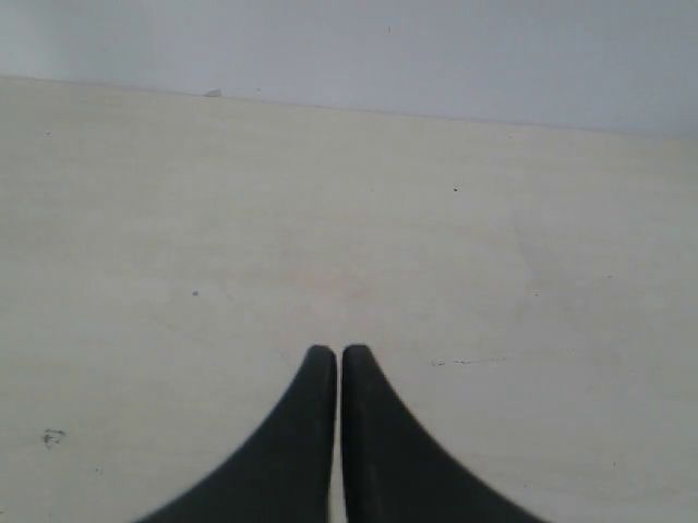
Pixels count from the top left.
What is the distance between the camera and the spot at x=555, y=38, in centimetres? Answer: Approx. 51.4 centimetres.
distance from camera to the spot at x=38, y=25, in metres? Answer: Approx. 0.551 metres.
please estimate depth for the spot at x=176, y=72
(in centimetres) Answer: Approx. 57.1 centimetres.
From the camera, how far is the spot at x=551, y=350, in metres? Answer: Approx. 0.315 metres.
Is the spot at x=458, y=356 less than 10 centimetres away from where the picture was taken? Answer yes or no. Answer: No.
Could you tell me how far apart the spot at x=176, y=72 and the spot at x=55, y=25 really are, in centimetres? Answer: Approx. 12.4 centimetres.
